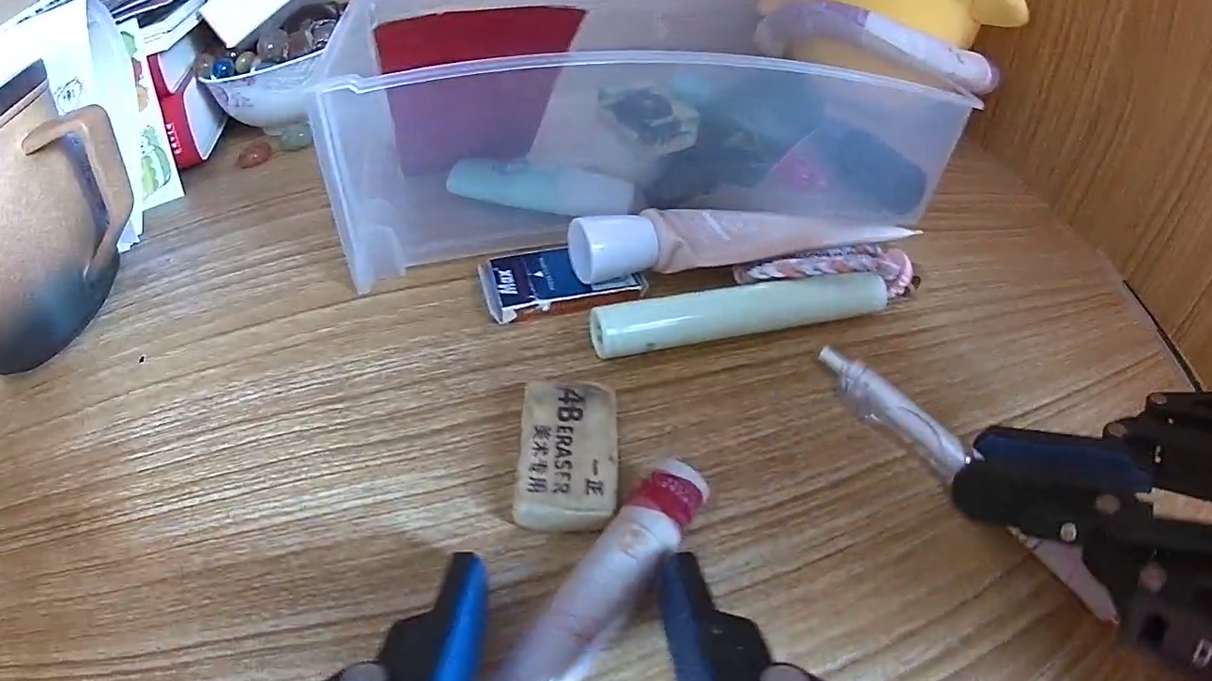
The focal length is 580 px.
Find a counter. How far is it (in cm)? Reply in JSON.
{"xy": [202, 476], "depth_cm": 14.2}
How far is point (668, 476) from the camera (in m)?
0.132
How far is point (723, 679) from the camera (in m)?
0.078
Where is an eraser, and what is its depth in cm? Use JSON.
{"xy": [568, 458], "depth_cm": 13.7}
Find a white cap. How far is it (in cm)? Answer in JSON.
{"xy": [613, 248], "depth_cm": 16.8}
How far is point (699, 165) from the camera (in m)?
0.184
